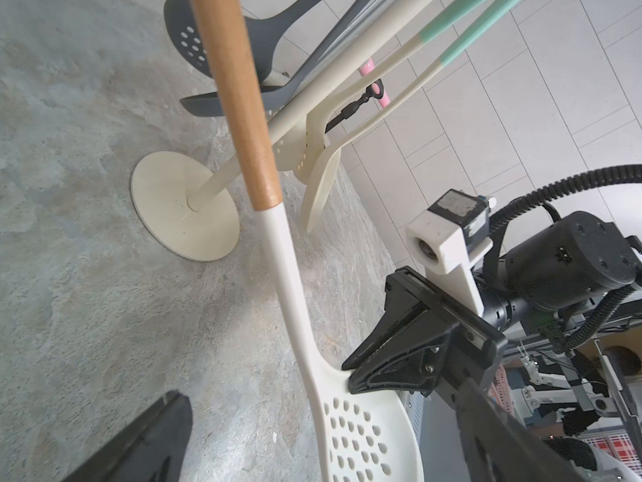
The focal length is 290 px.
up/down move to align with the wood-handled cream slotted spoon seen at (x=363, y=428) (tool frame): Down 4.9 inches.
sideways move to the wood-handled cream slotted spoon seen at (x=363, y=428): Right 1.0 inches.
